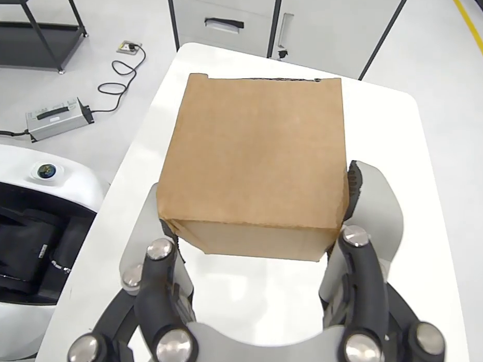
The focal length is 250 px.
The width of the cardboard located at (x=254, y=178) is 7.7 centimetres.
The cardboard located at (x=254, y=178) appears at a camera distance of 10.4 centimetres.
